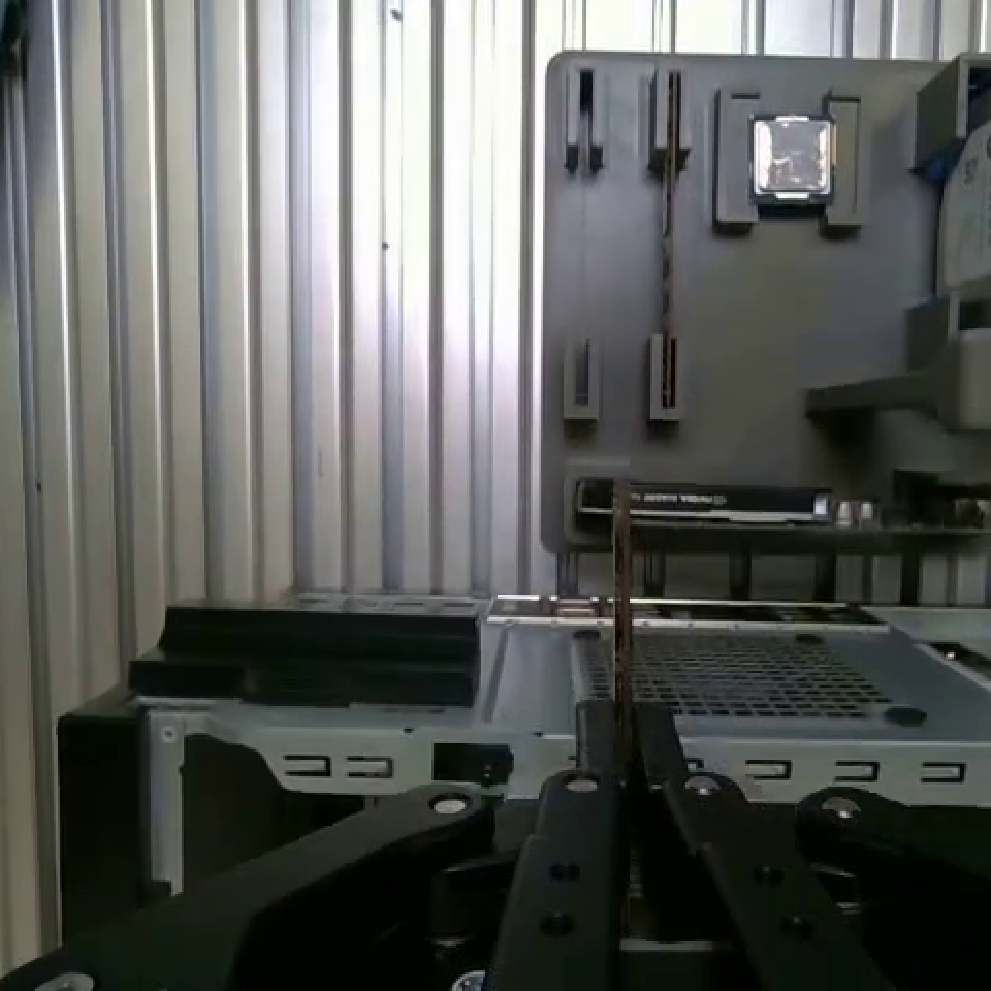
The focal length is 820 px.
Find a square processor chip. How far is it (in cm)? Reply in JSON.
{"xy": [791, 145], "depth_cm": 33.6}
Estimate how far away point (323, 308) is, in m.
0.36
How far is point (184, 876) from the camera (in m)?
0.21
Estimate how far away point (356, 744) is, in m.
0.20
